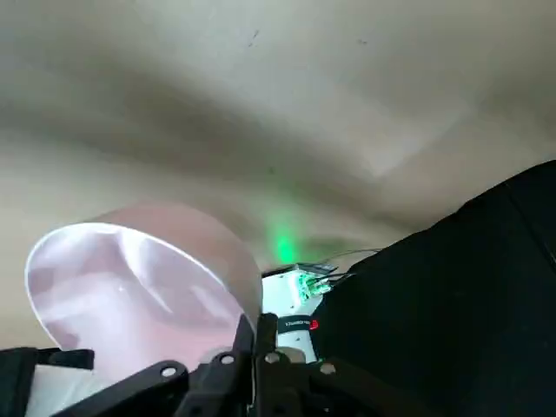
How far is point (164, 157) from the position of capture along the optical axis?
15.95 inches

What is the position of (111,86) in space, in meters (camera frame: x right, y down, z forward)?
(-0.154, -0.114, 0.307)

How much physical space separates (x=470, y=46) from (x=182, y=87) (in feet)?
0.985

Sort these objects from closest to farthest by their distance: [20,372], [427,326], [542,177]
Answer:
1. [20,372]
2. [542,177]
3. [427,326]

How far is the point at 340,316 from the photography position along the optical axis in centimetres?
95.8

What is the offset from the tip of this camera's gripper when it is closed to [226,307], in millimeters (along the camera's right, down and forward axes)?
(-22, 2, 40)

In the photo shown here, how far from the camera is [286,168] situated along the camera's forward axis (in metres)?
0.475

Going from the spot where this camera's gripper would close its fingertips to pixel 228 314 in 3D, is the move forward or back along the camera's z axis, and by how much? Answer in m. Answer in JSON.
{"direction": "forward", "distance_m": 0.041}

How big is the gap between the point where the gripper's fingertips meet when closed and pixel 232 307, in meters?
0.042

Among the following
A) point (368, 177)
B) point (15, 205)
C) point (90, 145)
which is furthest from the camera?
point (368, 177)

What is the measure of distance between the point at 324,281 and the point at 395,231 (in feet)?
0.808

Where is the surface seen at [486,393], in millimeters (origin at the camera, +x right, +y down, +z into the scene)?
(438, 386, 704)

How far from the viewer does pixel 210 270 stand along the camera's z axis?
0.130 meters

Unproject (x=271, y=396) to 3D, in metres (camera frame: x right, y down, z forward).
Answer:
(-0.002, 0.046, 0.082)

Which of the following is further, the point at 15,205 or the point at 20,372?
the point at 15,205

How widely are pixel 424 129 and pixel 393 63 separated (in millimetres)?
142

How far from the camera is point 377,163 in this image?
51.1 cm

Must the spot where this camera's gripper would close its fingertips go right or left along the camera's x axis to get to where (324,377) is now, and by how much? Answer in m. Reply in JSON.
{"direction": "right", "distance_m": 0.022}

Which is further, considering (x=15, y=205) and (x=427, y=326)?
(x=427, y=326)

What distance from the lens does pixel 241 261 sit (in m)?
0.155

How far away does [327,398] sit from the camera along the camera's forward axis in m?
0.097

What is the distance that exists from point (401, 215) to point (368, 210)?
0.101 meters

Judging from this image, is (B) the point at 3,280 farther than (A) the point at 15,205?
Yes

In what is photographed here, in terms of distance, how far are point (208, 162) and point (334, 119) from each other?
166 millimetres

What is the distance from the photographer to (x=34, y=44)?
0.262 m

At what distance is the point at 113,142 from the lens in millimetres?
366

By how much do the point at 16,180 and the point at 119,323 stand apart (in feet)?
1.007
